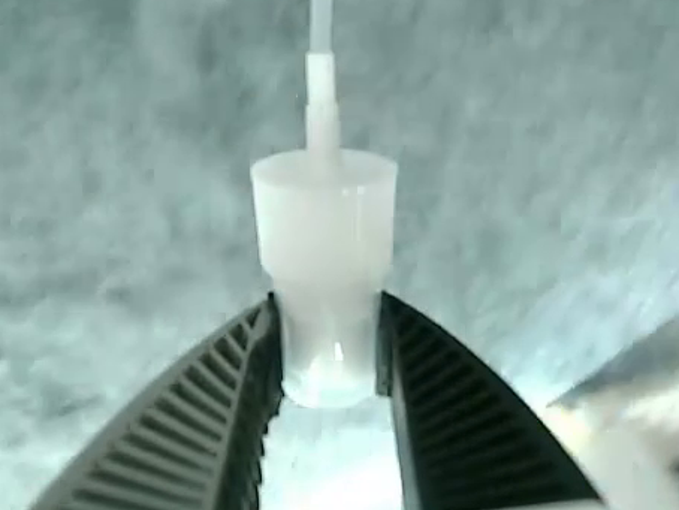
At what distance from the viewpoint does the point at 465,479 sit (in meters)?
0.088

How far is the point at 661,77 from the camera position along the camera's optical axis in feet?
0.560

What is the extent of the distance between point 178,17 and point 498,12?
0.250 ft

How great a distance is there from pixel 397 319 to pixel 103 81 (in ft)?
0.322

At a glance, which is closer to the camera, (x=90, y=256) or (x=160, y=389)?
(x=160, y=389)

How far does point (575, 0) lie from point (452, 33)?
30 mm

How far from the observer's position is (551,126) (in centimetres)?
17.6

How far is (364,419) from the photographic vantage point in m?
0.225

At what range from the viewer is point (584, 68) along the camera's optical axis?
0.168 metres

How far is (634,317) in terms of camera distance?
20.6 cm

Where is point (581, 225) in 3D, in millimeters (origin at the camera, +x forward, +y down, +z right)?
(190, -9, 69)

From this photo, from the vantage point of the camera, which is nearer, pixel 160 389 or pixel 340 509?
pixel 160 389

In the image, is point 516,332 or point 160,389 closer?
point 160,389

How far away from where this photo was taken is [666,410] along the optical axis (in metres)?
0.208

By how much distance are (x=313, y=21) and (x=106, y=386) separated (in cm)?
13.2

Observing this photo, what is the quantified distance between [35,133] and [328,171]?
0.328 feet

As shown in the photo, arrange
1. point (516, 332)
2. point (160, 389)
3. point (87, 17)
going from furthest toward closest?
point (516, 332) → point (87, 17) → point (160, 389)

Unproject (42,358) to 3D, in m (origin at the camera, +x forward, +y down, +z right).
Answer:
(0.213, 0.032, -0.091)

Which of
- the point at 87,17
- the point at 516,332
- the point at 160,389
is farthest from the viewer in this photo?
the point at 516,332

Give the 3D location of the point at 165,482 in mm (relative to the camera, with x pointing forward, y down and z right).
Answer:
(88, 29, -22)

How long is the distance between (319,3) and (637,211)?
10.5 centimetres

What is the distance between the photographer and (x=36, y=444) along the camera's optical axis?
0.771 feet

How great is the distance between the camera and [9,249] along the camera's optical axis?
0.631ft
